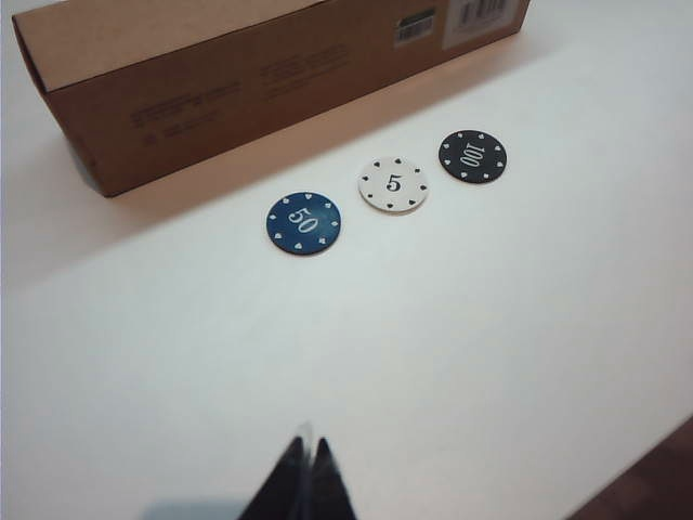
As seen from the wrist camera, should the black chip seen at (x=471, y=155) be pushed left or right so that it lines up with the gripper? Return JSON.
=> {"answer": "left"}
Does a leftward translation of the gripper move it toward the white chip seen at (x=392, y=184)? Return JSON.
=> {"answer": false}
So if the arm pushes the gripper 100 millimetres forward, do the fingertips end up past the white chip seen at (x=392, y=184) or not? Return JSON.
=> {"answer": false}
